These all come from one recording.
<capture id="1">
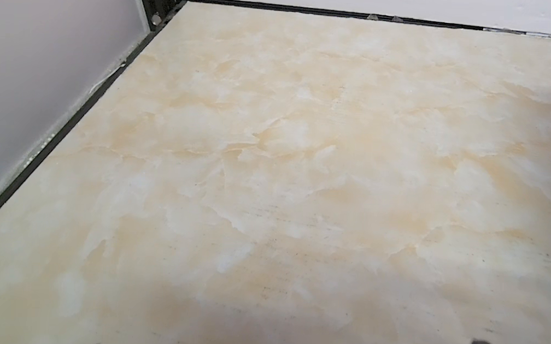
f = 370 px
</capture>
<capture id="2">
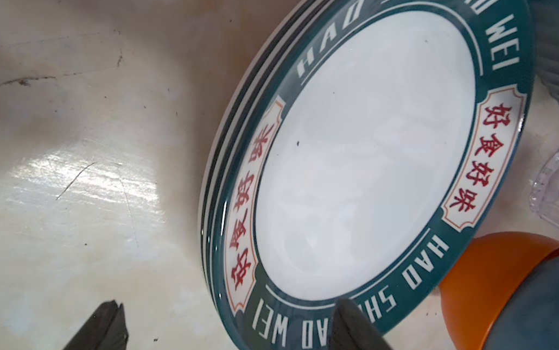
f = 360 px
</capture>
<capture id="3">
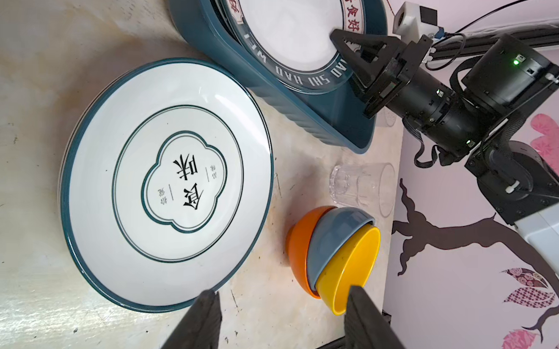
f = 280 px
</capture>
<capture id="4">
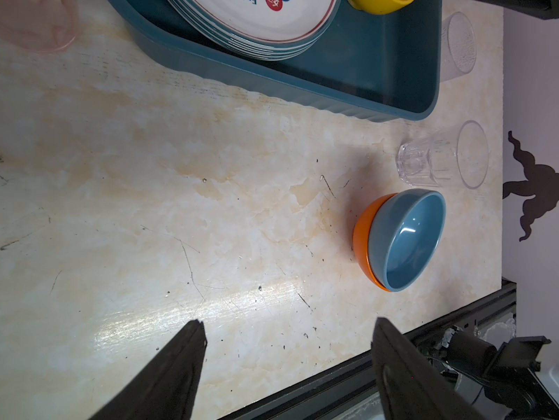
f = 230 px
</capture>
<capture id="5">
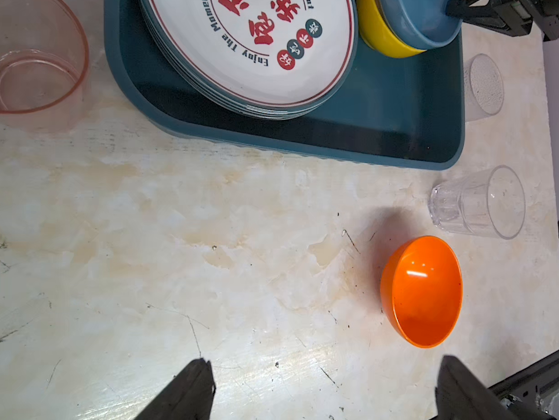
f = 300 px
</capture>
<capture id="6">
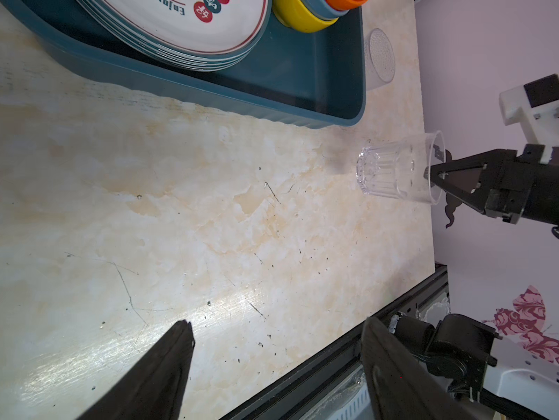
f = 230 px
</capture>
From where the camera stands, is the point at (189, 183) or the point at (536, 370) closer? point at (189, 183)
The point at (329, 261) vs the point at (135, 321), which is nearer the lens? point at (135, 321)
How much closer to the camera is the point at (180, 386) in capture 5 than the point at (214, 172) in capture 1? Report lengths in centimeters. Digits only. 17.1
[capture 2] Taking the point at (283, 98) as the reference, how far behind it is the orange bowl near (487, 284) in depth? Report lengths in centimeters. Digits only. 17.0
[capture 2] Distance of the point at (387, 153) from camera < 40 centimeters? Yep.
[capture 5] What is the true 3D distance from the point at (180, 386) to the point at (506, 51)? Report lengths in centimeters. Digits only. 68.3
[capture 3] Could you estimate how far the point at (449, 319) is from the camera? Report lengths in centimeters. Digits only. 74.6
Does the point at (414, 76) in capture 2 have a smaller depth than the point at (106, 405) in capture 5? Yep.
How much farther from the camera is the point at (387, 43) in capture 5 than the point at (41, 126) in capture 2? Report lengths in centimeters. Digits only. 20.4
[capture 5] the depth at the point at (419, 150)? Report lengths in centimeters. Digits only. 37.6
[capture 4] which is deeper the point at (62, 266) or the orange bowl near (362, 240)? orange bowl near (362, 240)
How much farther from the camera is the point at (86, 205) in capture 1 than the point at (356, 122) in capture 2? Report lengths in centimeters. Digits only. 5.8
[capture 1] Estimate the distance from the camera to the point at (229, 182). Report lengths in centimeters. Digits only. 24.9
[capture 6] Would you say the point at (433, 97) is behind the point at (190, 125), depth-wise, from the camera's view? Yep.
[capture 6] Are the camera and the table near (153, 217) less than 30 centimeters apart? Yep.
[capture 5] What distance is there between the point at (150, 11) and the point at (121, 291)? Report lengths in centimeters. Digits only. 20.0
